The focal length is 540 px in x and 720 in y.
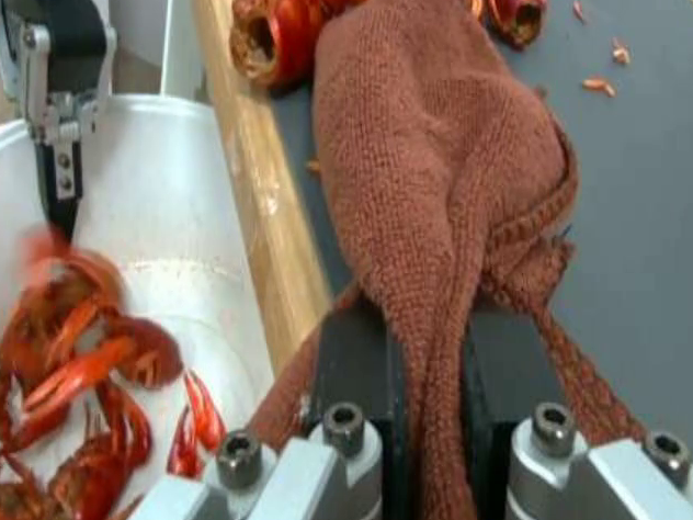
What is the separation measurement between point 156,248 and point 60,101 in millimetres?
101

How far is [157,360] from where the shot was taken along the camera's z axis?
35.2cm

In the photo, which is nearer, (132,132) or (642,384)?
(642,384)

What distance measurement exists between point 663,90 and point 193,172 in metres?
0.30

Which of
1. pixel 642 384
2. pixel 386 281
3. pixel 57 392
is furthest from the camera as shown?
pixel 57 392

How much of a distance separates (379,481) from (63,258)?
0.34 meters

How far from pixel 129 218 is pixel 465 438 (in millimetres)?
337

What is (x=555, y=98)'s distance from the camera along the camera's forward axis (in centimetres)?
25.2

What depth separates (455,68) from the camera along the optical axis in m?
0.15

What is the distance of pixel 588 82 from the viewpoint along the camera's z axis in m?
0.27

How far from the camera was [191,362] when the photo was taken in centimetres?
36.6

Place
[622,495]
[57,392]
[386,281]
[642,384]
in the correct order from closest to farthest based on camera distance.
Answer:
[622,495], [386,281], [642,384], [57,392]

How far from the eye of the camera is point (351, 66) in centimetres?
14.2

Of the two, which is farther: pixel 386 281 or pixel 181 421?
pixel 181 421

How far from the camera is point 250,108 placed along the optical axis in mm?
206

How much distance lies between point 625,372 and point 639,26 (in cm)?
26.0

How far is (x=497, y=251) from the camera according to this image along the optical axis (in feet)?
0.43

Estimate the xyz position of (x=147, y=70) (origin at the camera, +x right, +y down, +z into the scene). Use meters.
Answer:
(-0.301, -0.215, 0.839)

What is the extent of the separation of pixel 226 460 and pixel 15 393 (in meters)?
0.32

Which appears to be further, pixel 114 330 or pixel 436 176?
pixel 114 330

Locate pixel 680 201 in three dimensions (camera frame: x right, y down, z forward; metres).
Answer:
(0.150, -0.020, 0.234)

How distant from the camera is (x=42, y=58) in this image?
0.29m

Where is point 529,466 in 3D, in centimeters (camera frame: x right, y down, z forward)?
(2.8, 2.4, 8.1)
